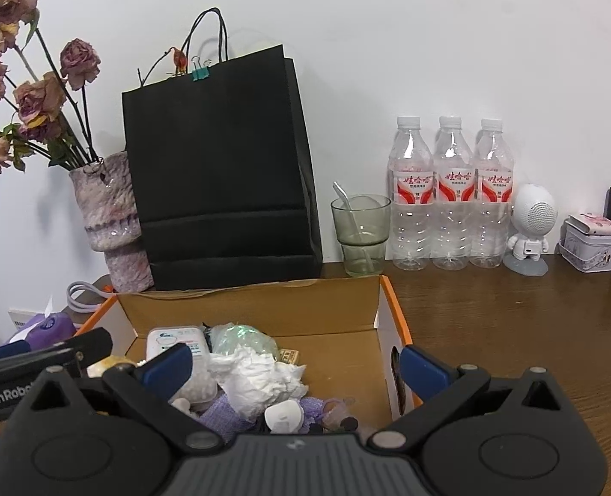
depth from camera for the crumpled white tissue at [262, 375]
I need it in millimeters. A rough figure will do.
209 millimetres

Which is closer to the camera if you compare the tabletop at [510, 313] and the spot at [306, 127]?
the tabletop at [510, 313]

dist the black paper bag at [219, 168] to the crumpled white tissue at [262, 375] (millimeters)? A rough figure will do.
273 millimetres

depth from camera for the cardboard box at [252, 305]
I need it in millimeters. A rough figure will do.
339 millimetres

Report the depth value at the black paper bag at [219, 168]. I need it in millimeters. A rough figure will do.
387 millimetres

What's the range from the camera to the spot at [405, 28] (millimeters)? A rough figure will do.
366 millimetres

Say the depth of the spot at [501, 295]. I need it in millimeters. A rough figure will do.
372 millimetres

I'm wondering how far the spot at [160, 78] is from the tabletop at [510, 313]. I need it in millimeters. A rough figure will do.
609 millimetres

